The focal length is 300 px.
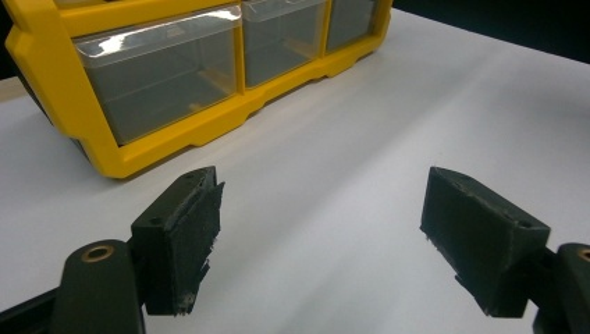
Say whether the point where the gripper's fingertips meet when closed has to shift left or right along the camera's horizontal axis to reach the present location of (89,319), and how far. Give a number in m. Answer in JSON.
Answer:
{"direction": "left", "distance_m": 0.041}

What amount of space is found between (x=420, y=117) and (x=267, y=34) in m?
0.183

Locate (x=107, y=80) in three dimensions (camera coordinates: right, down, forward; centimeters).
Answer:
(-12.0, -5.6, 19.1)

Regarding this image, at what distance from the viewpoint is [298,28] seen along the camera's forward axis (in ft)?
0.997

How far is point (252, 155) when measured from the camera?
268mm

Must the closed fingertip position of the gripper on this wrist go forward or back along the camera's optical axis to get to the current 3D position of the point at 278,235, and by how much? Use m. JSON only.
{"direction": "forward", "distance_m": 0.099}

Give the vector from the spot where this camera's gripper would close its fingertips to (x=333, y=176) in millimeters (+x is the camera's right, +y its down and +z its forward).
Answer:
(23, 0, 143)

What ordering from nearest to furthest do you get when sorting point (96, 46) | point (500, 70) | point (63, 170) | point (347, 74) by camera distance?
point (96, 46) → point (63, 170) → point (347, 74) → point (500, 70)

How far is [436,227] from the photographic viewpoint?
0.094 metres

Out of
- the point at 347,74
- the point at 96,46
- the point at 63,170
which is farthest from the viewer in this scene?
the point at 347,74

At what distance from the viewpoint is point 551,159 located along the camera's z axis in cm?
29.3

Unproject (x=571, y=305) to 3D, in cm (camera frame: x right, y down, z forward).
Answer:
(5.1, 2.6, 5.6)

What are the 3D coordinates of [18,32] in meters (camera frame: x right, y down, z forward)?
(-0.139, -0.068, 0.152)

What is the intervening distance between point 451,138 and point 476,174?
0.050 meters

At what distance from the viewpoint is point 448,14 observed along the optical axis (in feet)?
1.872

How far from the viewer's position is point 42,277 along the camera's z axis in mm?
180

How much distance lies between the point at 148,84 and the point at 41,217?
0.119 m

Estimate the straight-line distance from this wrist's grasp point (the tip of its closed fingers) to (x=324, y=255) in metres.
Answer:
0.105

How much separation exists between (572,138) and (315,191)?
296 millimetres

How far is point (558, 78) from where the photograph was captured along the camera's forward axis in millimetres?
419

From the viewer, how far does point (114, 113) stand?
0.681 ft

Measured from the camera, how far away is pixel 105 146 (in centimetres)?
20.4

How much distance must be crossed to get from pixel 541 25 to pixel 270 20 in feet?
1.666

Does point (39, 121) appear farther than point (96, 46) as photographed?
Yes

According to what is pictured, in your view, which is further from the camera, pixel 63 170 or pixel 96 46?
pixel 63 170

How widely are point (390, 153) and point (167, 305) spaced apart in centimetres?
24.8
